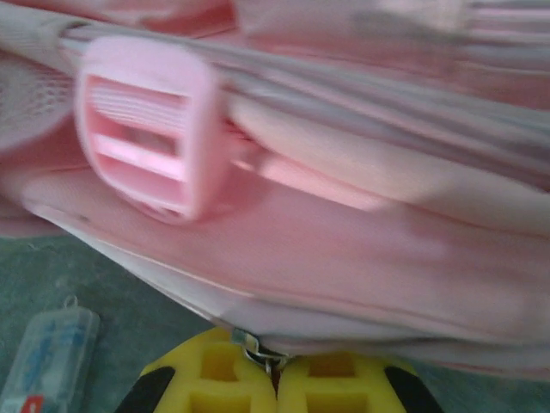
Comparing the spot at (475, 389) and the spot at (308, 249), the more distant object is the spot at (475, 389).
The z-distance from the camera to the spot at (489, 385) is 0.14m.
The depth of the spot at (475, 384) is 0.14m.
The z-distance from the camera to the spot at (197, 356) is 0.07m.
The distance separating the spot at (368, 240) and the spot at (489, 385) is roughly 0.12m.
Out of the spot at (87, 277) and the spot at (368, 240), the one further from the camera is the spot at (87, 277).
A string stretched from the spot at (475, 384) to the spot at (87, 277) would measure 0.24m.
